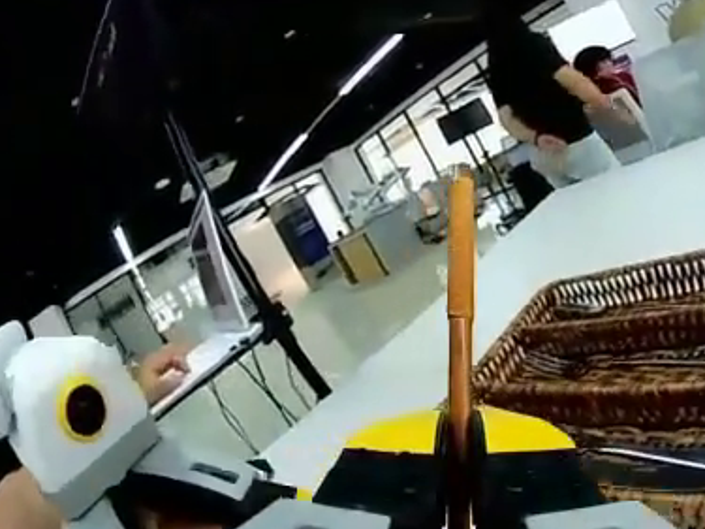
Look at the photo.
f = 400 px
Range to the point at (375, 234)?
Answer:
Approx. 517.5 centimeters
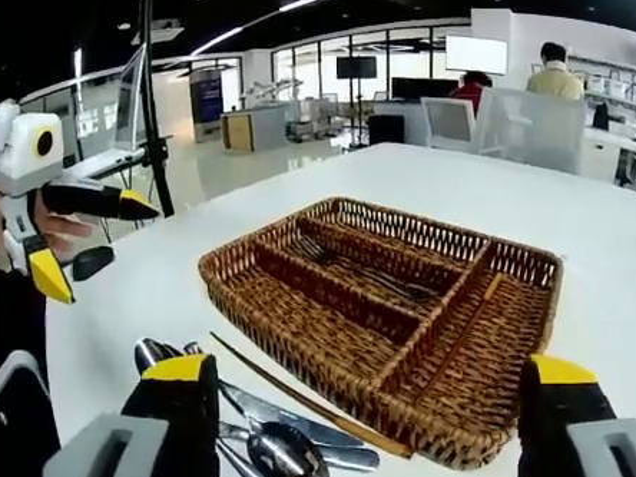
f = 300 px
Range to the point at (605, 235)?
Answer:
Approx. 36.5 centimeters
